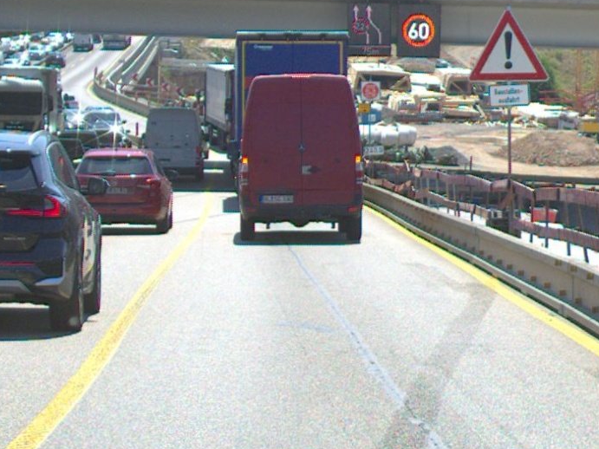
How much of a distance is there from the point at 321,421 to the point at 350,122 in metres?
29.8

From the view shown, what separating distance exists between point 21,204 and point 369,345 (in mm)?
2847

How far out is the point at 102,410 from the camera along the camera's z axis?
1696 cm

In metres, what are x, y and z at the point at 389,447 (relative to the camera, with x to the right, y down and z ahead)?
(0.46, 1.12, 15.02)

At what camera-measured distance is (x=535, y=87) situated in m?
42.3

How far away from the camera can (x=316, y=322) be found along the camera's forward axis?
83.0 feet

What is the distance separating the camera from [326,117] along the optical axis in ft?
151

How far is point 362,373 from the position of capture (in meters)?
19.9

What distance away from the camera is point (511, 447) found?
1503 centimetres

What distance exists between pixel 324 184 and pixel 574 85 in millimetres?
5384

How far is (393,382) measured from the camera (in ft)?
62.3

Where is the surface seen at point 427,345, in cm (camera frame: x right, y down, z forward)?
(98, 92, 2262)

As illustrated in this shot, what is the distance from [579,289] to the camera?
28.2 metres

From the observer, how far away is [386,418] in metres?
16.7

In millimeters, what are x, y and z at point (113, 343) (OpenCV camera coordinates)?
(-1406, 896, 22617)
